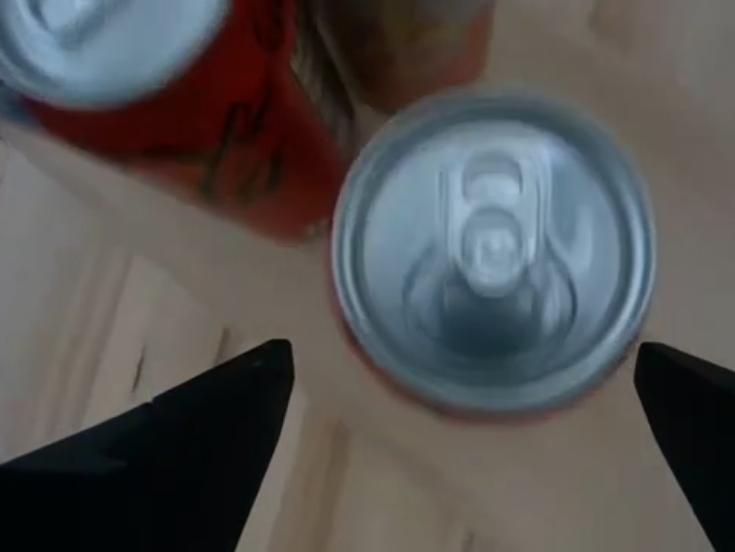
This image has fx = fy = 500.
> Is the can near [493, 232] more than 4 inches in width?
No
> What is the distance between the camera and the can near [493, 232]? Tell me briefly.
The distance from the camera to the can near [493, 232] is 3.6 inches.
